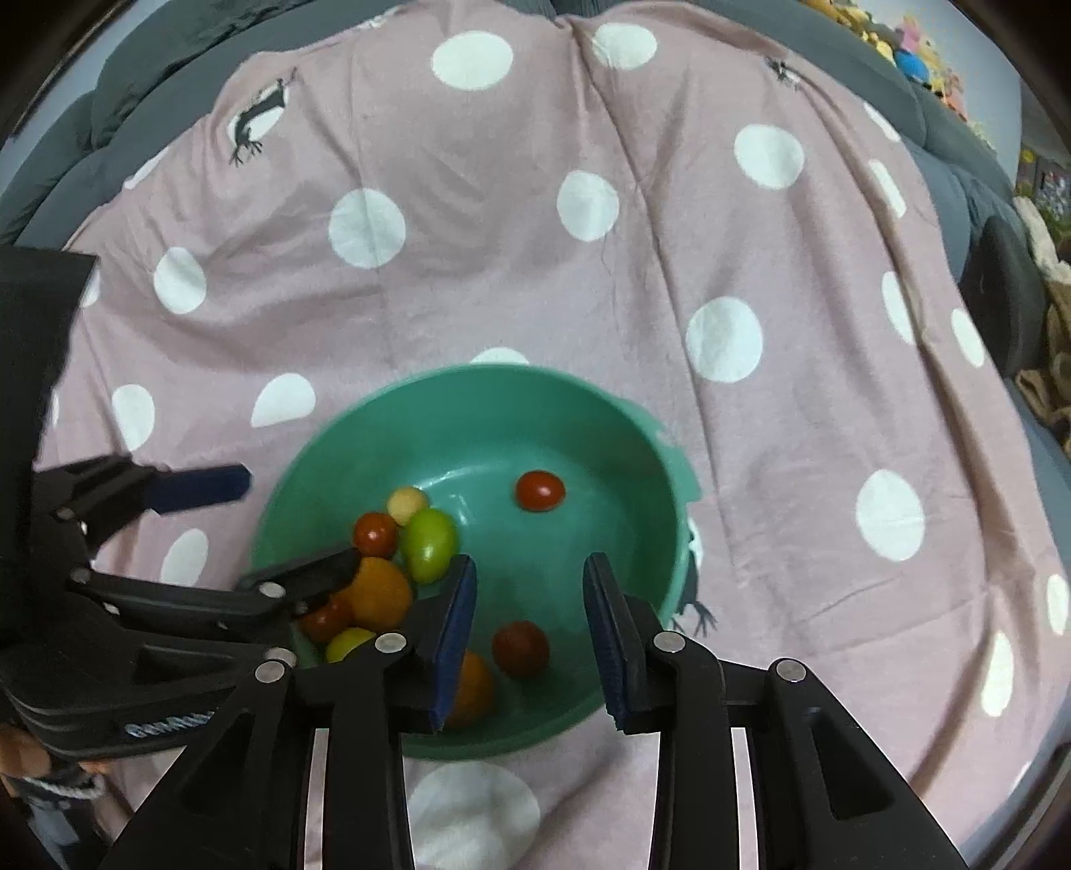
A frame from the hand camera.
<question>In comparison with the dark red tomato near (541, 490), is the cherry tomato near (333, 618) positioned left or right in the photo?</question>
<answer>left</answer>
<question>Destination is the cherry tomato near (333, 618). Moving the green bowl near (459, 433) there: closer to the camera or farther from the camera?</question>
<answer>closer</answer>
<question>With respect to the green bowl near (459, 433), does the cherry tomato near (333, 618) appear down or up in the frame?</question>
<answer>down</answer>
